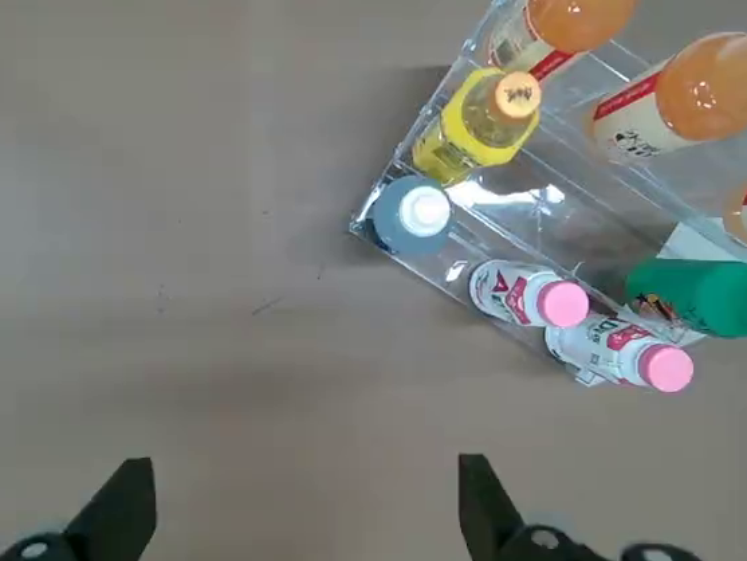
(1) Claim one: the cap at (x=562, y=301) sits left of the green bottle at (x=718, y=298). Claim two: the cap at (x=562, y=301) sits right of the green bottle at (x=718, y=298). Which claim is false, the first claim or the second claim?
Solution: the second claim
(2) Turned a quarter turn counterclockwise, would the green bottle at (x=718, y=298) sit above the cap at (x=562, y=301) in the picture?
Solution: yes
